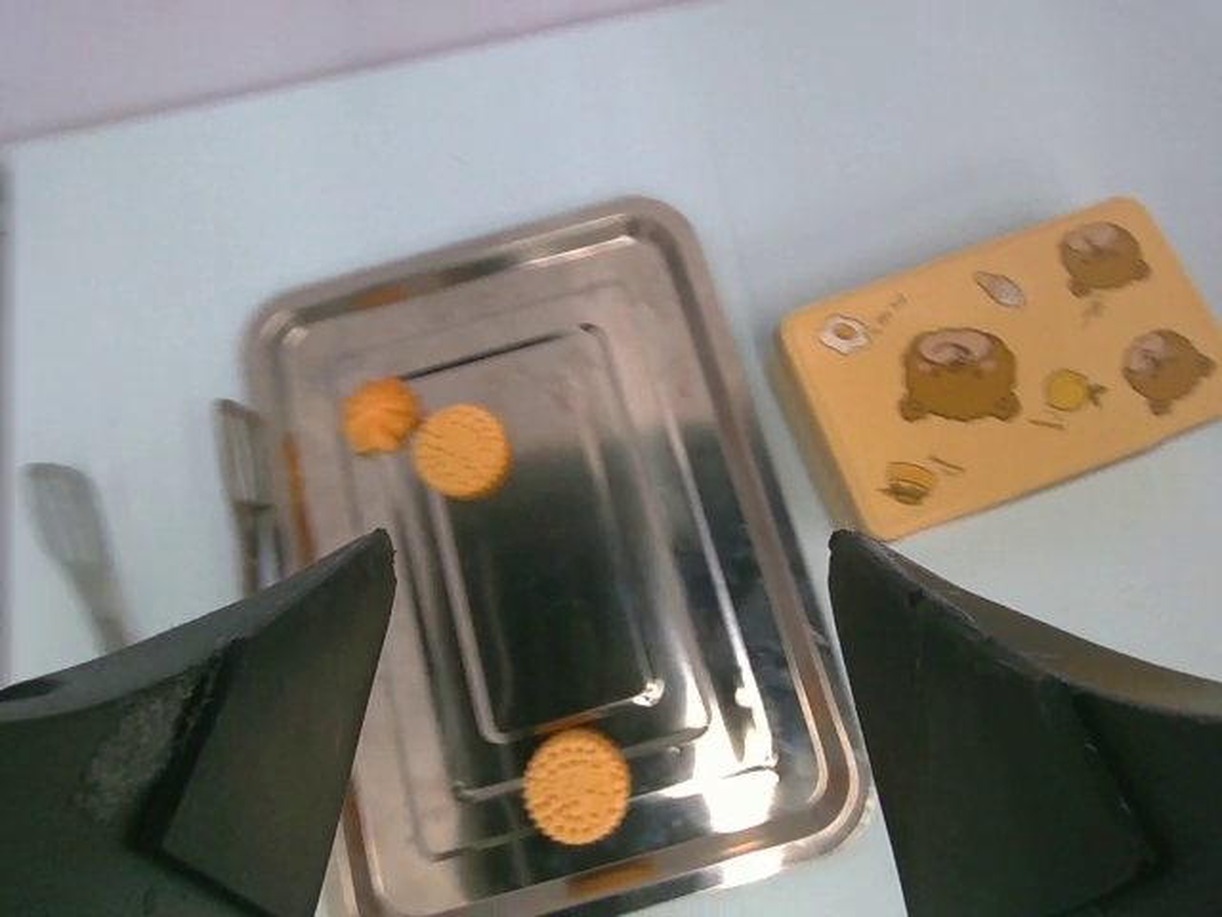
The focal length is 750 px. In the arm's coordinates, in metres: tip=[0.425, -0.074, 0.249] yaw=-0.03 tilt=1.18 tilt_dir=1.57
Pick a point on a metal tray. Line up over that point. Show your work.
Metal tray: at (621, 593)
Spot straight below the gripper: (650, 631)
Error right in the image ≈ -0.014 m
Error up in the image ≈ 0.020 m
Image right, in the arm's axes = (cos(yaw), sin(yaw)) = (cos(-0.03), sin(-0.03)) = (1.000, -0.030)
Image up, in the arm's axes = (-sin(yaw), cos(yaw)) = (0.030, 1.000)
Move = error right · image right + error up · image up = -0.014 · (1.000, -0.030) + 0.020 · (0.030, 1.000) = (-0.013, 0.020) m
New position = tip + move = (0.425, -0.074) + (-0.013, 0.020) = (0.412, -0.054) m
Distance to move = √((-0.013)² + 0.020²) = 0.024 m
Lined up already (within 0.02 m)? 0.024 ≥ 0.02, so no
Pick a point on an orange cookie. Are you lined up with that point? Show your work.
Orange cookie: at (579, 782)
Spot straight below the gripper: (650, 631)
Error right in the image ≈ -0.033 m
Error up in the image ≈ -0.067 m
Image right, in the arm's axes = (cos(yaw), sin(yaw)) = (cos(-0.03), sin(-0.03)) = (1.000, -0.030)
Image up, in the arm's axes = (-sin(yaw), cos(yaw)) = (0.030, 1.000)
Move = error right · image right + error up · image up = -0.033 · (1.000, -0.030) + (-0.067) · (0.030, 1.000) = (-0.035, -0.066) m
New position = tip + move = (0.425, -0.074) + (-0.035, -0.066) = (0.390, -0.140) m
Distance to move = √((-0.035)² + (-0.066)²) = 0.075 m
Lined up (within 0.02 m)? 0.075 ≥ 0.02, so no
